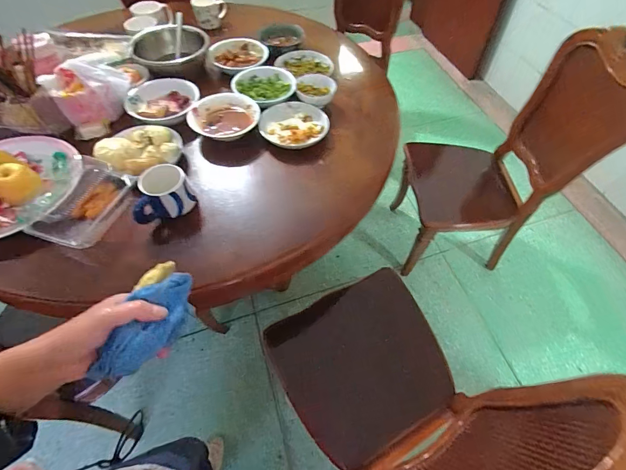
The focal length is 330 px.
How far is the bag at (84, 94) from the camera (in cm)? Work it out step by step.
Edge pixels: (59, 65), (109, 134)
Actual span ≈ 20.1 cm
Apparent span = √((109 − 59)² + (134 − 65)²) = 85 px
Distance from the camera = focal length × actual span / apparent span = 330 × 20.1 / 85 = 78.0 cm
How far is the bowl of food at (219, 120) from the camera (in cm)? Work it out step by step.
Edge pixels: (186, 117), (260, 117)
Actual span ≈ 19.1 cm
Apparent span = 260 − 186 = 74 px
Distance from the camera = focal length × actual span / apparent span = 330 × 19.1 / 74 = 85.2 cm
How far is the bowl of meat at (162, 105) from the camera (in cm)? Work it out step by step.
Edge pixels: (126, 97), (195, 104)
Actual span ≈ 17.9 cm
Apparent span = √((195 − 126)² + (104 − 97)²) = 69 px
Distance from the camera = focal length × actual span / apparent span = 330 × 17.9 / 69 = 85.6 cm
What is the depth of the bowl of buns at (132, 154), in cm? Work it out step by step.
Edge pixels: (96, 159), (178, 134)
Actual span ≈ 19.7 cm
Apparent span = √((178 − 96)² + (159 − 134)²) = 86 px
Distance from the camera = focal length × actual span / apparent span = 330 × 19.7 / 86 = 75.6 cm
